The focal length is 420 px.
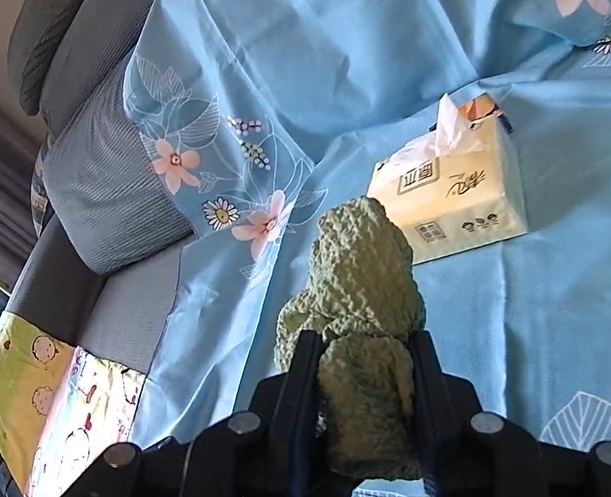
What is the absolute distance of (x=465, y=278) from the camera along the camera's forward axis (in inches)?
11.03

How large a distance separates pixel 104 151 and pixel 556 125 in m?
0.735

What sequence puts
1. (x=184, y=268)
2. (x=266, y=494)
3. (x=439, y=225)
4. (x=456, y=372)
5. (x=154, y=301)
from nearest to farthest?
(x=266, y=494)
(x=456, y=372)
(x=439, y=225)
(x=184, y=268)
(x=154, y=301)

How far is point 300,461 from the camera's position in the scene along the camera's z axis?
76 millimetres

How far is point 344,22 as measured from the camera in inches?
15.58

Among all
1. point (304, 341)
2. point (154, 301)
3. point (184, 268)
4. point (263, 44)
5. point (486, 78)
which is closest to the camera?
point (304, 341)

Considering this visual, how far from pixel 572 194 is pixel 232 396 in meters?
0.349

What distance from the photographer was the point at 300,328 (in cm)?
12.1

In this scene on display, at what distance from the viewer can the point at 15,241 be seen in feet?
4.191

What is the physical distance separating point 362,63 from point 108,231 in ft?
2.061

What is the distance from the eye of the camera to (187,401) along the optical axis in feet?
1.485

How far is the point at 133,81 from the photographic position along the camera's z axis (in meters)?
0.568

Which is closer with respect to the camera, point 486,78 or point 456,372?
point 456,372

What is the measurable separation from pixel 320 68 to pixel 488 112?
0.683 ft

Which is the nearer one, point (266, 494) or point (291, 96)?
point (266, 494)

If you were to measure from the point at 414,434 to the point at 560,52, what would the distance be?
1.301ft

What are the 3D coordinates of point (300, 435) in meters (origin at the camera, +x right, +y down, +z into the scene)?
(-0.002, 0.038, 0.079)

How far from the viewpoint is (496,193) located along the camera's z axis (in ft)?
0.791

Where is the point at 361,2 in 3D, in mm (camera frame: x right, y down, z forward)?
(49, -249, 368)

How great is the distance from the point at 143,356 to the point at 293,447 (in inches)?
23.12

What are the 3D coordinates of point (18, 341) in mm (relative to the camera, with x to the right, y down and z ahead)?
(-746, 235, 865)

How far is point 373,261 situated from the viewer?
0.114 m
